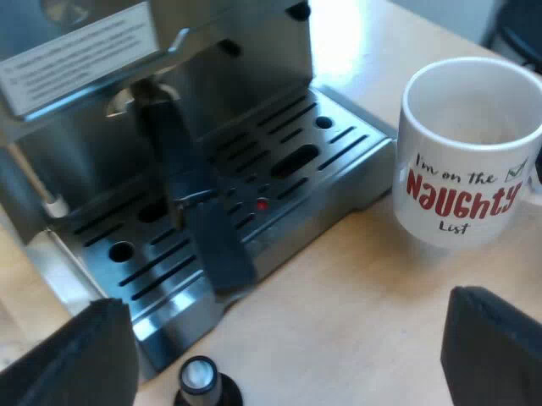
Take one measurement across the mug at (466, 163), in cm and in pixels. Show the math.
Physical size ≈ 12.7 cm
Endpoints: (458, 249), (478, 57)
Apparent size = √((478 − 458)² + (249 − 57)²) = 193 px
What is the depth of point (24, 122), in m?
0.213
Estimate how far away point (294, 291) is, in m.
0.429
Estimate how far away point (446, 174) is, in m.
0.307
